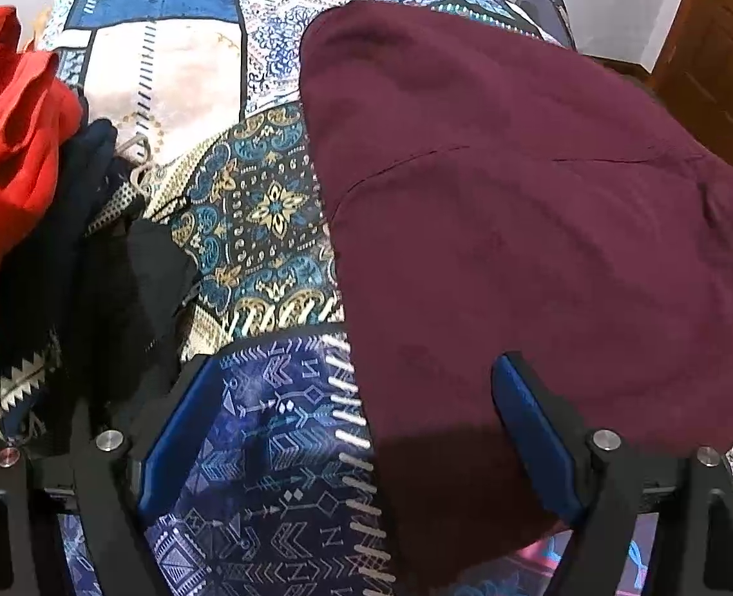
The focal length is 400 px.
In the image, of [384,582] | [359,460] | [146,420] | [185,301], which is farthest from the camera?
[185,301]

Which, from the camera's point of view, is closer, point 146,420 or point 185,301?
point 146,420

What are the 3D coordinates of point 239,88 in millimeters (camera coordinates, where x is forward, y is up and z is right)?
(320, 195, -120)

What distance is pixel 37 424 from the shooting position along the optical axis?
0.408 ft

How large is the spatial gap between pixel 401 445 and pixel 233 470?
3.05 inches

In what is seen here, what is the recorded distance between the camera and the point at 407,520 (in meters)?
0.115

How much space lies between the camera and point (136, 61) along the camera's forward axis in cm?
27.2

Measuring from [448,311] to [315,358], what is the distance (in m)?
0.061

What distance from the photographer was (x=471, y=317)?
136 millimetres

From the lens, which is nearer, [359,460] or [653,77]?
[359,460]

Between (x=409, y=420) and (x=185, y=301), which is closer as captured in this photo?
(x=409, y=420)

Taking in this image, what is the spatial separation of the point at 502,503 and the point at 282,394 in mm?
96

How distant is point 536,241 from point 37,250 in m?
0.211

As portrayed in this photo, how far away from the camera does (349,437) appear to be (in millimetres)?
145

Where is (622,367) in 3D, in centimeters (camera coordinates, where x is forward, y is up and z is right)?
(12.7, -2.9, 9.8)

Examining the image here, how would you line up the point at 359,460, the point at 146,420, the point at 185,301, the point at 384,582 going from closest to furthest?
the point at 146,420 → the point at 384,582 → the point at 359,460 → the point at 185,301

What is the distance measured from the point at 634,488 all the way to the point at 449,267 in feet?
0.333

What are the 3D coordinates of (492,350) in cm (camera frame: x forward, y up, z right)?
(13.1, -1.9, 4.3)

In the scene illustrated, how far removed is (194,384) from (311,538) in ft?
0.254

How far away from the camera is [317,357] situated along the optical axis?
165mm

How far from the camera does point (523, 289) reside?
0.139 meters

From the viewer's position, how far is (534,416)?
0.085 meters

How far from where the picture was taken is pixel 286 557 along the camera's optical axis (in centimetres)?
12.3
